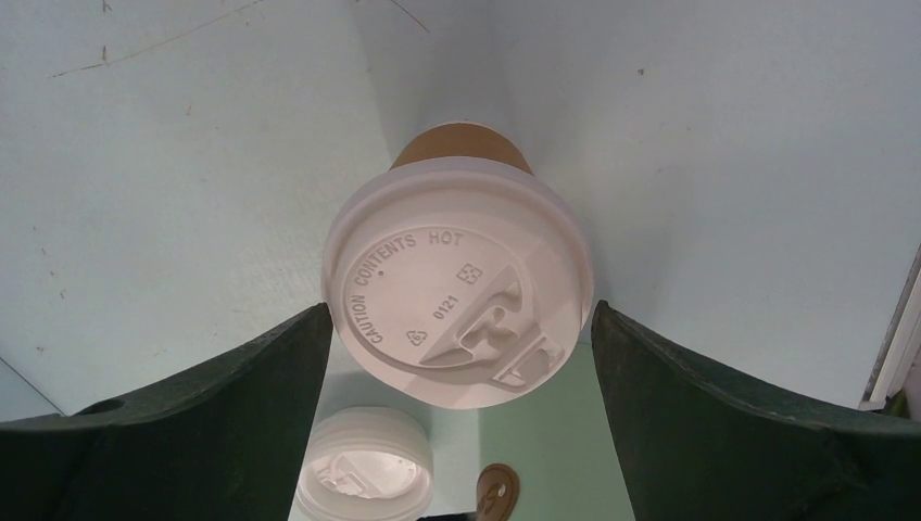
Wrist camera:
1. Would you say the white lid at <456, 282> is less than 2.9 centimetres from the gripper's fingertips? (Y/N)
Y
